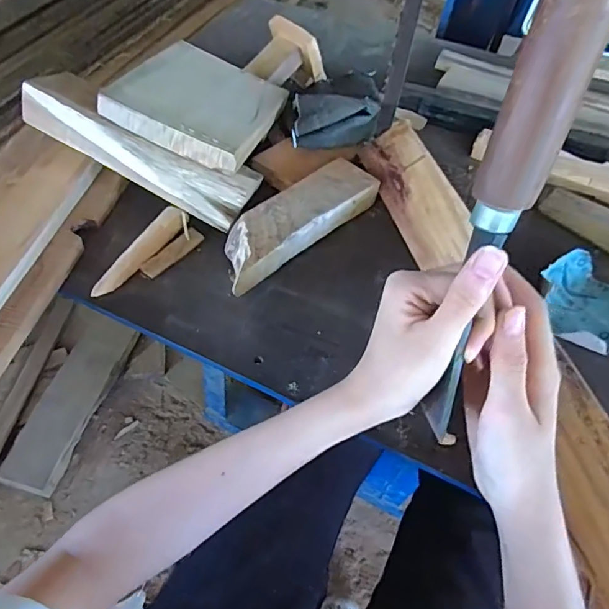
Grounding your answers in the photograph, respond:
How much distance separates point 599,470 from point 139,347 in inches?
42.60

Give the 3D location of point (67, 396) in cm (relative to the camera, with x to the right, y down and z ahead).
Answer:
(-56.4, 22.1, 108.0)

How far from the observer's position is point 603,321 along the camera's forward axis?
469mm

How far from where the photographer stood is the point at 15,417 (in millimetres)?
1061

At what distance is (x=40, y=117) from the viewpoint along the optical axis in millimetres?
467

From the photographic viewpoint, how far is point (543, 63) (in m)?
0.220

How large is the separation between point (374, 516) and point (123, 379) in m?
0.676

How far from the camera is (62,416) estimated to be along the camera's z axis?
1.050 metres

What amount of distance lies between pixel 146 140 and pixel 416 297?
1.019 feet

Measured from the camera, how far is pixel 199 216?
18.31 inches

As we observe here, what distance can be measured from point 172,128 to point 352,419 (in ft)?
1.025

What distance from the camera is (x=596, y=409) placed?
350 mm

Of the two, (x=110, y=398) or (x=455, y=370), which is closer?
(x=455, y=370)

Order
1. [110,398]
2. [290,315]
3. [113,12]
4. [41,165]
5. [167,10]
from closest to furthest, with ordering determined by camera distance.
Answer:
[290,315], [41,165], [110,398], [113,12], [167,10]

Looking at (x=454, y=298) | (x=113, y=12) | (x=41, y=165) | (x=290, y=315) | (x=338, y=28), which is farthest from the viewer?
(x=113, y=12)

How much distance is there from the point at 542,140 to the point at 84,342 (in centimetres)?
116.3

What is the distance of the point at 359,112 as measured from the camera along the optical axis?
20.62 inches

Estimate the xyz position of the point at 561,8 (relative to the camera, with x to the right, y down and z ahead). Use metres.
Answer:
(0.097, -0.113, 0.210)

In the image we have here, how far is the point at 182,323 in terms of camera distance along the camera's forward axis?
0.420m

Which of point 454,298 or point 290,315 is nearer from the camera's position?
point 454,298

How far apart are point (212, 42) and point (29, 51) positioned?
3.084ft

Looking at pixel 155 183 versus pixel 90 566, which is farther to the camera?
pixel 155 183

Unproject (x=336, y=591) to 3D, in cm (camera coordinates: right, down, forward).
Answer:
(6.3, 59.0, 97.9)
